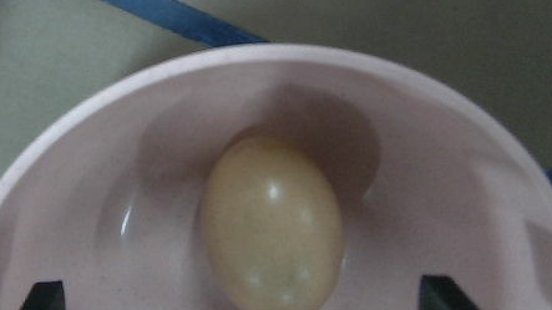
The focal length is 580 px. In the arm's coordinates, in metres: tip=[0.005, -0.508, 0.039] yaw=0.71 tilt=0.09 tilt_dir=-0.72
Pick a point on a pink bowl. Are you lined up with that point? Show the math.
Pink bowl: at (94, 211)
Where the gripper would land: (235, 285)
Gap right in the image: about -0.042 m
Gap up in the image: about 0.015 m
Image right, in the arm's axes = (cos(yaw), sin(yaw)) = (cos(0.71), sin(0.71)) = (0.758, 0.652)
Image up, in the arm's axes = (-sin(yaw), cos(yaw)) = (-0.652, 0.758)
Move = gap right * image right + gap up * image up = -0.042 * (0.758, 0.652) + 0.015 * (-0.652, 0.758) = (-0.042, -0.016) m
Target = tip + move = (0.005, -0.508) + (-0.042, -0.016) = (-0.037, -0.524) m
Distance to move = sqrt((-0.042)^2 + (-0.016)^2) = 0.045 m
Lined up (within 0.02 m)? 0.045 >= 0.02, so no
